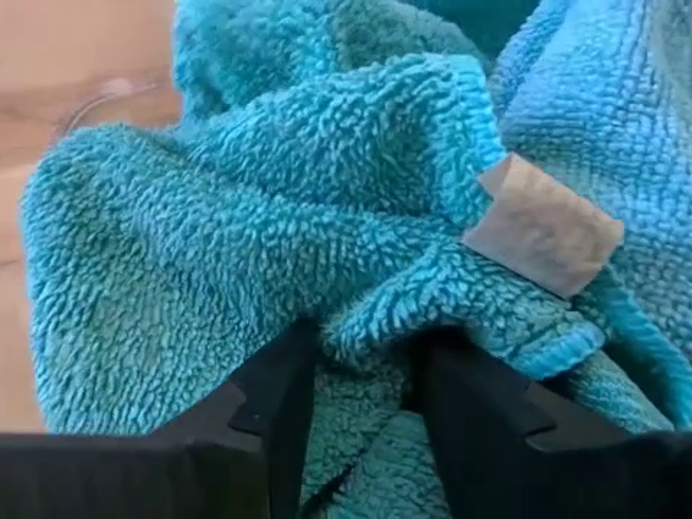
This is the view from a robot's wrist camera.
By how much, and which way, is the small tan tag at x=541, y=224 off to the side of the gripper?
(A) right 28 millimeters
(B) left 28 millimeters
(A) right 28 millimeters
